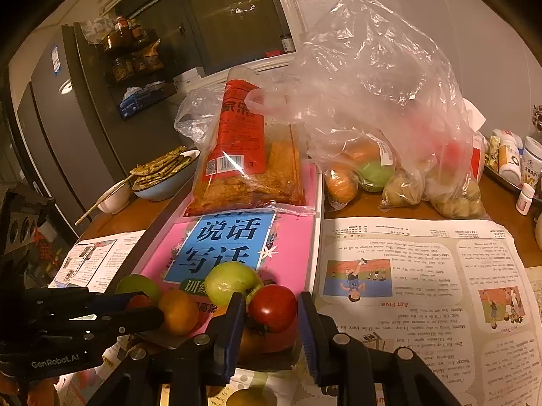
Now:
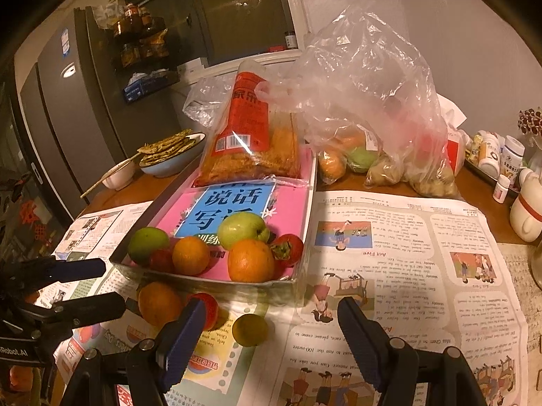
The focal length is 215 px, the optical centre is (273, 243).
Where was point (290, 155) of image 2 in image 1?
[291, 177]
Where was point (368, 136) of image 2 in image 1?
[382, 148]
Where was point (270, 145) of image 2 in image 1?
[267, 165]
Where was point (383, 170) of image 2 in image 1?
[401, 189]
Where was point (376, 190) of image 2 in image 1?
[393, 214]
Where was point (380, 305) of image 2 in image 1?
hidden
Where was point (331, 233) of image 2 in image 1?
[343, 277]
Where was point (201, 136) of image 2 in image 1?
[196, 153]
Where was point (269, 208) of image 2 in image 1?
[268, 247]
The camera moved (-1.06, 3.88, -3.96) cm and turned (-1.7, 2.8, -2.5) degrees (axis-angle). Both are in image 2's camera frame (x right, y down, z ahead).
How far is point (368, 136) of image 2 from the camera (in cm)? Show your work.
In image 1: (382, 148)
Lens distortion: too large to triangulate
Estimated depth ≈ 25.3 cm
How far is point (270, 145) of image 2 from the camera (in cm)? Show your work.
In image 1: (267, 165)
Lens distortion: too large to triangulate
Estimated depth ≈ 28.8 cm
